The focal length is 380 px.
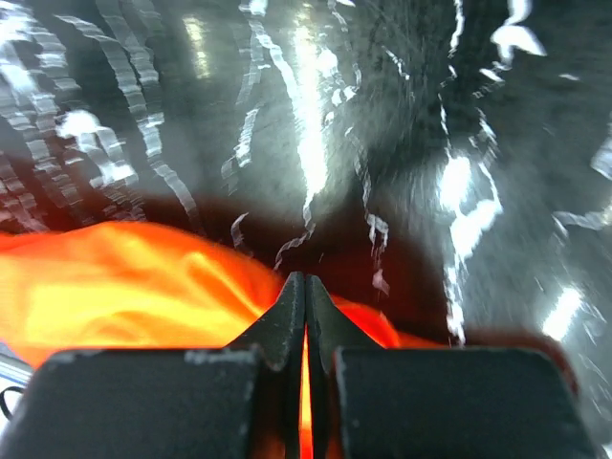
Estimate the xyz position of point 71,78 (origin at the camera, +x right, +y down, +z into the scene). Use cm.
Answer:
(-11.0, -7.1, 17.1)

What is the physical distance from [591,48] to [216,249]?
6.94 inches

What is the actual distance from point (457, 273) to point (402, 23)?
0.106m

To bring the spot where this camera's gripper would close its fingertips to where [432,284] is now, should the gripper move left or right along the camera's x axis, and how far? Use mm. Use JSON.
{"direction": "right", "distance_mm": 60}

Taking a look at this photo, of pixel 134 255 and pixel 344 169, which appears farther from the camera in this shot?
pixel 134 255

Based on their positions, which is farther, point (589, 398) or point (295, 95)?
point (589, 398)

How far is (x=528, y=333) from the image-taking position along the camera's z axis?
17.6 cm

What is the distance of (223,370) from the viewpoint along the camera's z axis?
33 mm

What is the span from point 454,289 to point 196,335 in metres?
0.148

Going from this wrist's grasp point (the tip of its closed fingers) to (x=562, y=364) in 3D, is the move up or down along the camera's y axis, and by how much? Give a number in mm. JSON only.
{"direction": "down", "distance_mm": 45}

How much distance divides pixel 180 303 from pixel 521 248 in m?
0.173

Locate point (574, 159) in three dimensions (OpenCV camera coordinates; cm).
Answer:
(8.7, -2.4, 12.1)

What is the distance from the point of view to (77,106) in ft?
0.594

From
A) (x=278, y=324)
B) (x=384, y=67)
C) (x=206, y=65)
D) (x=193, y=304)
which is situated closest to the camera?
(x=278, y=324)

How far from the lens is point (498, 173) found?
0.133 m

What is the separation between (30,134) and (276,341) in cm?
21.0

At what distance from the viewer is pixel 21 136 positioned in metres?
0.210

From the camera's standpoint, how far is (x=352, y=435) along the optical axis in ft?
0.099

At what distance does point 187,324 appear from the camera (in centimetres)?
21.9

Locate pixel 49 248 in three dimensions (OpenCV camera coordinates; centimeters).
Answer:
(-16.0, 0.9, 22.7)

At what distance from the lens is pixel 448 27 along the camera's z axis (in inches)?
4.34

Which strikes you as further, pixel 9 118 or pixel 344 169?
pixel 9 118

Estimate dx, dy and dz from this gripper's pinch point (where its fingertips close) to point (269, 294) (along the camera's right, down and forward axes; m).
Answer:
(-0.020, 0.013, 0.051)

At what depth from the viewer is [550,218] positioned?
137 millimetres

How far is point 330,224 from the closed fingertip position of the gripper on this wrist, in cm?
3.6

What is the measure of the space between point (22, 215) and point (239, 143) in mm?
207

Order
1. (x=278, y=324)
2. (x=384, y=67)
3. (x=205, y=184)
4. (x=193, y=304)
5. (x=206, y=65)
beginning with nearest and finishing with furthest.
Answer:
(x=278, y=324) < (x=384, y=67) < (x=206, y=65) < (x=205, y=184) < (x=193, y=304)
